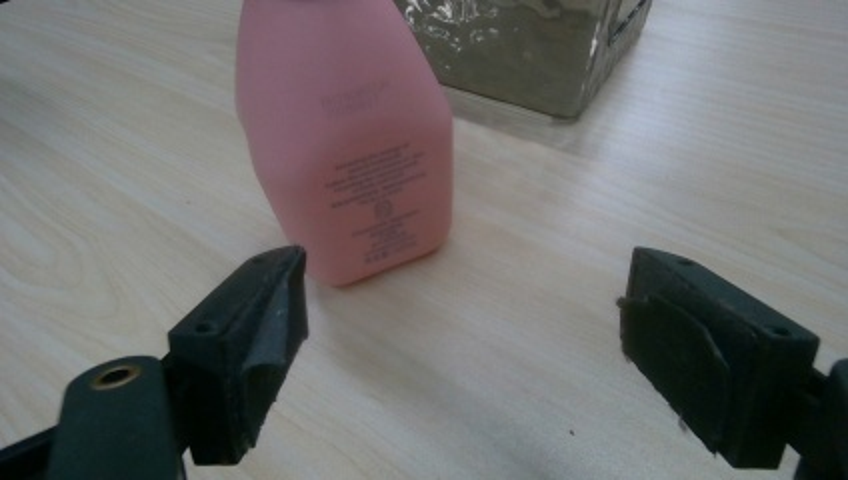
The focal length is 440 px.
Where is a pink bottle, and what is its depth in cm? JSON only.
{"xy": [345, 115], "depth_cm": 12.9}
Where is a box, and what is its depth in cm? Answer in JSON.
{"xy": [529, 53], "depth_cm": 23.8}
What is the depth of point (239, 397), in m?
0.067
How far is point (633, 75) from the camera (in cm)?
29.1
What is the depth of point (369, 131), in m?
0.135
